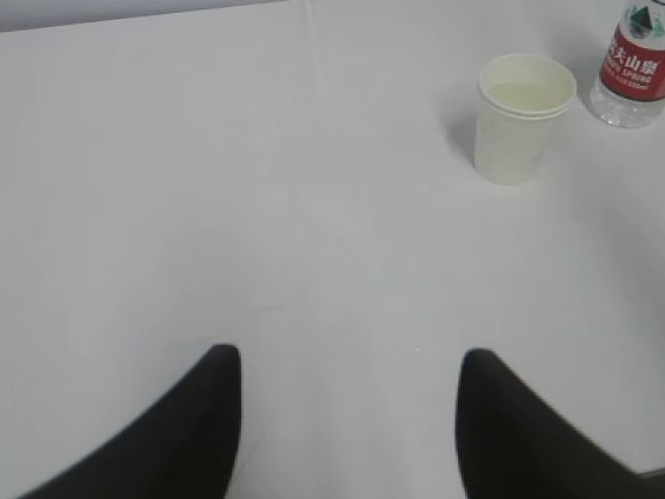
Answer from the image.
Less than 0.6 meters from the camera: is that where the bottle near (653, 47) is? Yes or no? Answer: Yes.
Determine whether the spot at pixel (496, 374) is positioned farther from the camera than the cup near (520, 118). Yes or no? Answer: No.
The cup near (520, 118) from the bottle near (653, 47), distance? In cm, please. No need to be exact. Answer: Estimated: 14 centimeters.
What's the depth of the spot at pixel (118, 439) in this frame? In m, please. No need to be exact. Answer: Around 0.08 meters.
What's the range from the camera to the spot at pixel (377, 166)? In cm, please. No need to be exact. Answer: It's 49 centimeters away.
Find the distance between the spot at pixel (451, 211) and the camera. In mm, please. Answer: Approximately 453 millimeters.
